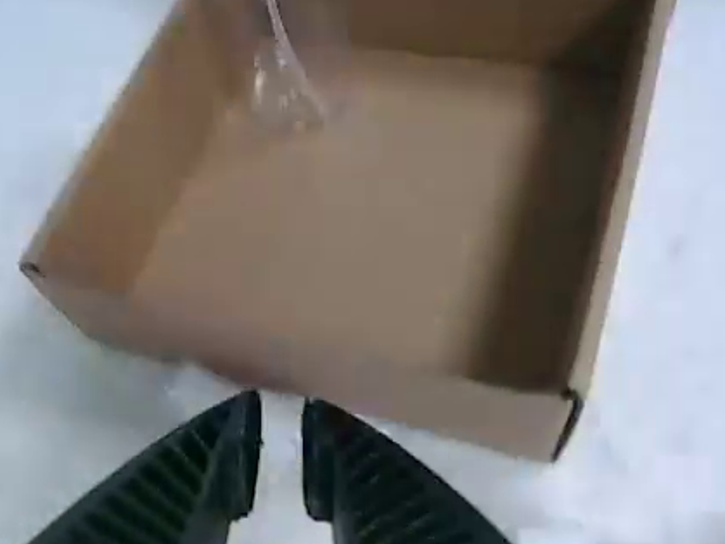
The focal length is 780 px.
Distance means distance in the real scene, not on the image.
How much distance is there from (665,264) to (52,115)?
0.253 meters

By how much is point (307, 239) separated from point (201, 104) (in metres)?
0.068

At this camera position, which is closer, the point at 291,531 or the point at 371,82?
the point at 291,531

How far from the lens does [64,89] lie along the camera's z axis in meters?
0.345

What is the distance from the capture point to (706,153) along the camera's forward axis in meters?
0.300

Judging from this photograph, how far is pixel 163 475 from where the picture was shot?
0.369 feet

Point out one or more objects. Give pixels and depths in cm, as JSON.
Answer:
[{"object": "box", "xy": [365, 233], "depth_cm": 28.4}]

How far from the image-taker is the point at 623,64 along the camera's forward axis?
0.297 metres

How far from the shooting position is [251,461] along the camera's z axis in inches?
5.26

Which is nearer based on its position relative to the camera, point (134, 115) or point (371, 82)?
point (134, 115)

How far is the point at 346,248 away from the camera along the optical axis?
11.04 inches

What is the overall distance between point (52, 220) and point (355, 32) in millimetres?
150

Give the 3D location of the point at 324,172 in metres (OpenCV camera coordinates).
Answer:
(-0.015, -0.038, 0.300)

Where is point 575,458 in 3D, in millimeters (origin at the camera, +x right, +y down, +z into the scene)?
(64, 56, 239)

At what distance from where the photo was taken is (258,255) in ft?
0.921

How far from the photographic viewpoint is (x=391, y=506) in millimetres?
108

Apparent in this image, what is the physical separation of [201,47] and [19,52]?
12.5 cm
